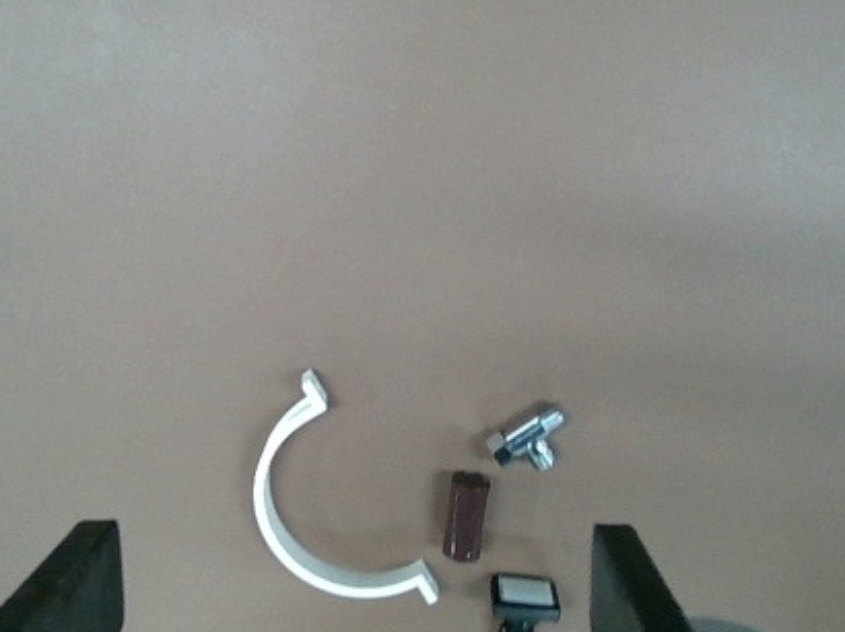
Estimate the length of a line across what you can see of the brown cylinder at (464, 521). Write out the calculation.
True span ≈ 6.6 cm
Opposite edges: (460, 561), (471, 473)
Apparent span = √((471 - 460)² + (561 - 473)²) = 89 px
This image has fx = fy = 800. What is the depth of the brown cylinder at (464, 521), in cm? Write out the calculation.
Depth = focal length · true span / apparent span = 800 · 6.6 / 89 = 59.3 cm
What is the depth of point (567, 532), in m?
0.61
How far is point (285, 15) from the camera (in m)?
0.55
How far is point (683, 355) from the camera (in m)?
0.59
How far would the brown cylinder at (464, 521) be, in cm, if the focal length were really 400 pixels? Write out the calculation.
Depth = focal length · true span / apparent span = 400 · 6.6 / 89 = 29.7 cm
